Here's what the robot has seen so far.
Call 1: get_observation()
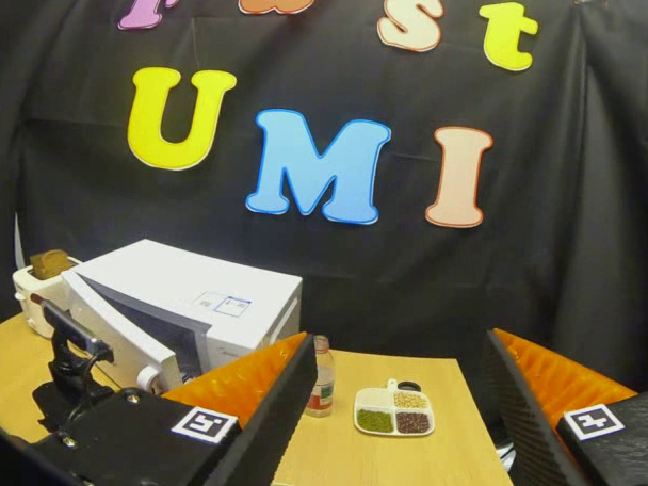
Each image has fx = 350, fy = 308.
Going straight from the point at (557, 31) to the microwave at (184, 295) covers 1.268 meters.
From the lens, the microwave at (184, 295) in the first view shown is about 0.548 meters away.
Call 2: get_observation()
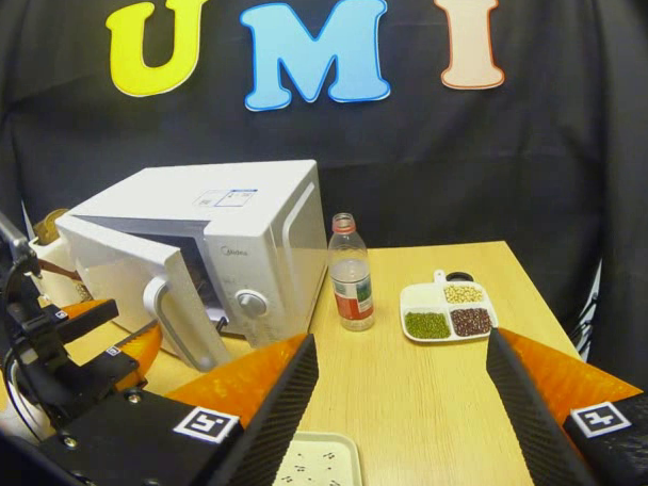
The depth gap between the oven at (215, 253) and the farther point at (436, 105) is 0.282 meters.
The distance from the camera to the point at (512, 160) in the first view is 0.784 meters.
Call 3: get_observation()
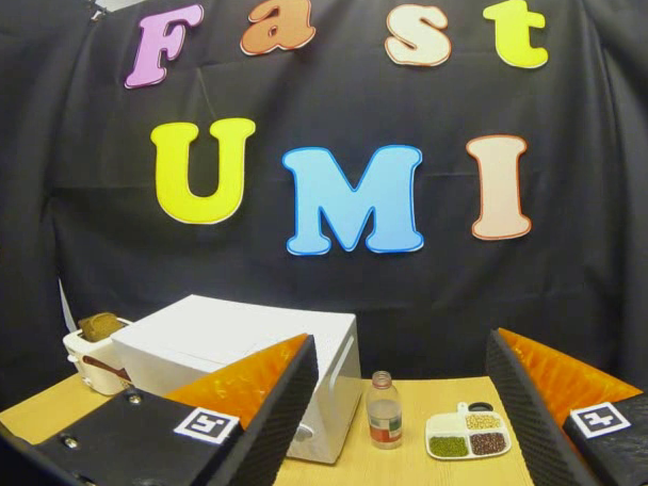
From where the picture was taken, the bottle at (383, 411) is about 0.497 meters away.
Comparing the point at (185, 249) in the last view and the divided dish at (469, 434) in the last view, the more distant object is the point at (185, 249) in the last view.
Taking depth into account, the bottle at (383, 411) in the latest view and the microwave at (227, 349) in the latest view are 0.276 meters apart.
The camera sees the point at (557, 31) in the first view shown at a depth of 0.670 meters.
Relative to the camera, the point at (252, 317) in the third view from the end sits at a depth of 0.525 meters.
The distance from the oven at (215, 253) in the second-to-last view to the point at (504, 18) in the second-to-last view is 0.830 meters.
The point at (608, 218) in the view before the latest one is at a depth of 0.555 meters.
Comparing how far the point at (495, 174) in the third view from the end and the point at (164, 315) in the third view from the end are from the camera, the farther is the point at (495, 174) in the third view from the end.
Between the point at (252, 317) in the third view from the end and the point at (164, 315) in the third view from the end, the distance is 0.149 meters.
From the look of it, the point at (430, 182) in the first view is 0.821 meters from the camera.
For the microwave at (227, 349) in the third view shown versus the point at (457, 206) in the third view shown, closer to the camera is the microwave at (227, 349) in the third view shown.
